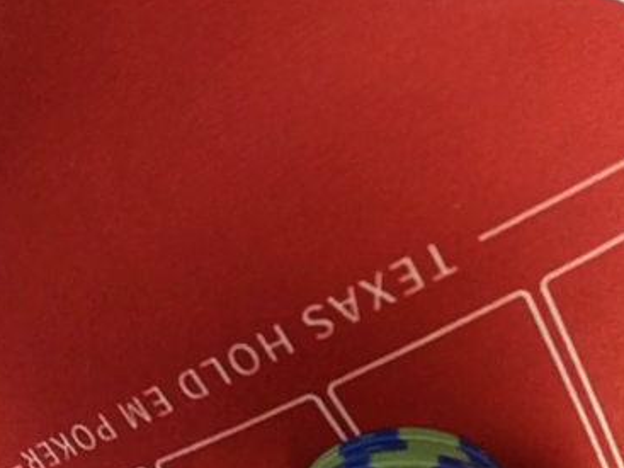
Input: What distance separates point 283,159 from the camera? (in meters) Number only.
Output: 0.082
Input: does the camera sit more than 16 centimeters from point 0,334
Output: Nope
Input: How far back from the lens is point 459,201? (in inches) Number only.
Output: 3.1
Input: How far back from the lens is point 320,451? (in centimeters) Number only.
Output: 9.3
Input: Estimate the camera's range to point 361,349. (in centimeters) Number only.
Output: 8.7
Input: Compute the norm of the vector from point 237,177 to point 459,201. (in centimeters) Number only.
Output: 3.2
